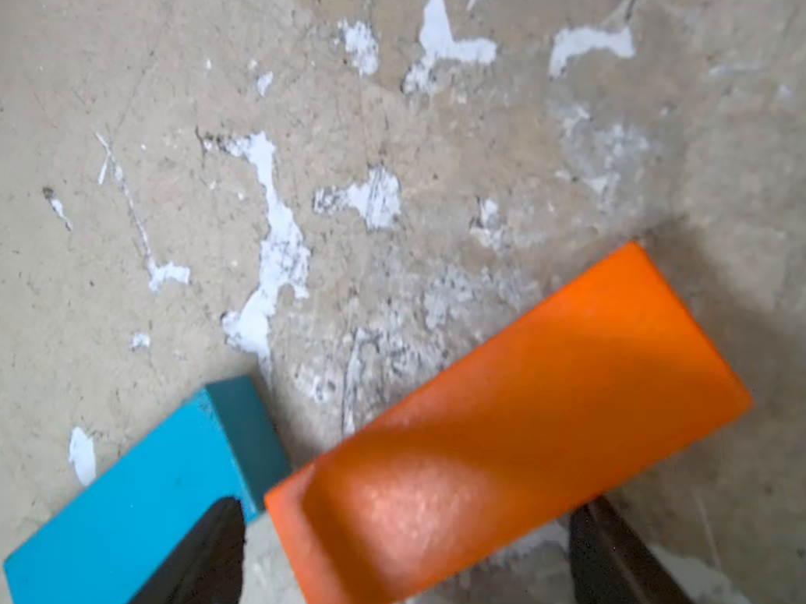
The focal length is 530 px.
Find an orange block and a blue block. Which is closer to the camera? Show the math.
Orange block: at (604, 382), depth ≈ 8.4 cm
Blue block: at (214, 453), depth ≈ 11.6 cm
Depths: 8.4 < 11.6
Closer: orange block
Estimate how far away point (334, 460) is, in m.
0.10
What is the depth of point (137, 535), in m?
0.12
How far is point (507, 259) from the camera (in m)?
0.11
